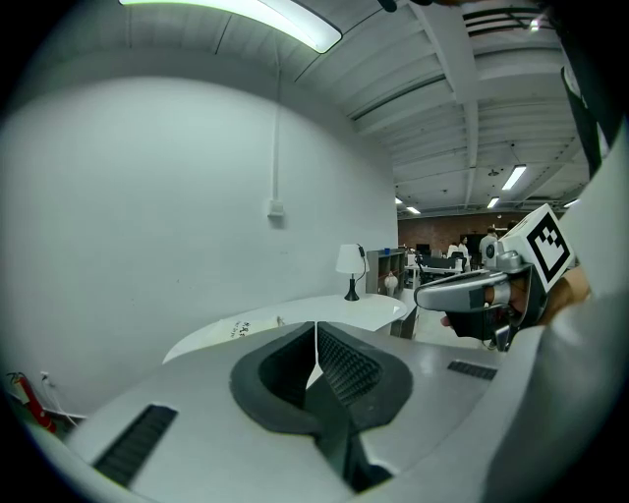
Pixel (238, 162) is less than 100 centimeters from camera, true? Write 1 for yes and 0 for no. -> 1
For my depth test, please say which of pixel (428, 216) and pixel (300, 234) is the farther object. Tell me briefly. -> I think pixel (428, 216).
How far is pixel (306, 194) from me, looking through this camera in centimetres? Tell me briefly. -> Looks like 99 centimeters.
